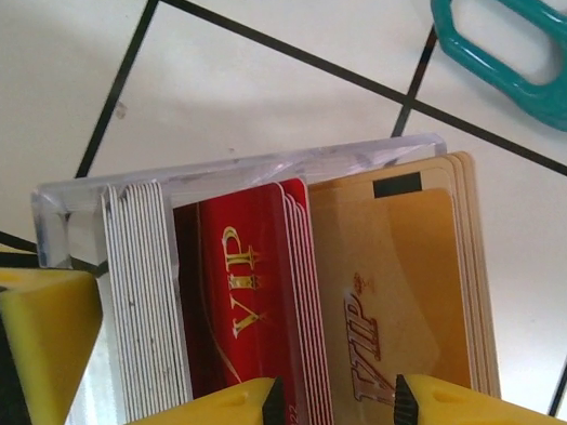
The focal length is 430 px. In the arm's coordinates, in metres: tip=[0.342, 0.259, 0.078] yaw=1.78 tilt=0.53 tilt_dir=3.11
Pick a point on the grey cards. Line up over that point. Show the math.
Grey cards: at (148, 291)
Spot straight below the gripper: (339, 397)
Gap right in the image ≈ -0.043 m
Gap up in the image ≈ 0.023 m
Image right, in the arm's axes = (cos(yaw), sin(yaw)) = (cos(1.78), sin(1.78)) = (-0.208, 0.978)
Image up, in the arm's axes = (-sin(yaw), cos(yaw)) = (-0.978, -0.208)
Move = gap right · image right + gap up · image up = -0.043 · (-0.208, 0.978) + 0.023 · (-0.978, -0.208) = (-0.014, -0.047) m
New position = tip + move = (0.342, 0.259) + (-0.014, -0.047) = (0.328, 0.212) m
Length of the move = √((-0.014)² + (-0.047)²) = 0.049 m
Lined up before moving (within 0.02 m)? 0.049 ≥ 0.02, so no
